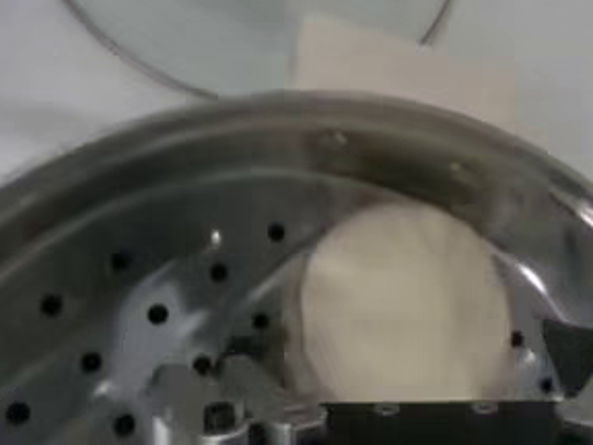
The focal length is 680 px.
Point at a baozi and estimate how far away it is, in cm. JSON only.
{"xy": [398, 299], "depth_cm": 22.5}
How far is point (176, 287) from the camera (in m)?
0.24
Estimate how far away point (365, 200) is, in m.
0.25
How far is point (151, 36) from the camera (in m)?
0.40
